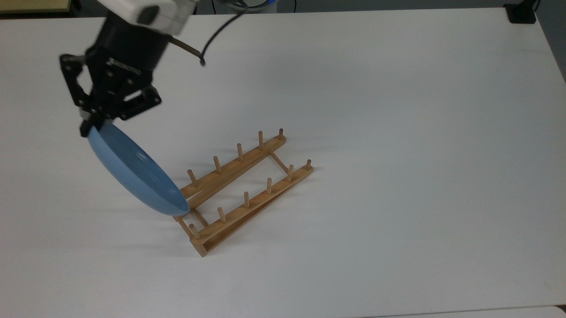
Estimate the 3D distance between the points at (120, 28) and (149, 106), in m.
0.116
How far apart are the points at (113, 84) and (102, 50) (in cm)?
4.5
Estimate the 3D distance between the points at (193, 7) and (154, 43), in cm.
6.2
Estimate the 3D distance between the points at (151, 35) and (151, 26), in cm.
1.0
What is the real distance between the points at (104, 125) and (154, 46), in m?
0.139
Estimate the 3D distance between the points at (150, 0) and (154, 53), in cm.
8.1
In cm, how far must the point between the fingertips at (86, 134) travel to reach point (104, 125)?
2.8
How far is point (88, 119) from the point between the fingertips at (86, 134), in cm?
2.9
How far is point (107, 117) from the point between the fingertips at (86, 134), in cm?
4.4
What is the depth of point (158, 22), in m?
0.433
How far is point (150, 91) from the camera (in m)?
0.526
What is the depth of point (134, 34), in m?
0.443
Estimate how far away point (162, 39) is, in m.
0.463
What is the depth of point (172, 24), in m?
0.450
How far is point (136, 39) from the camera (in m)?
0.447
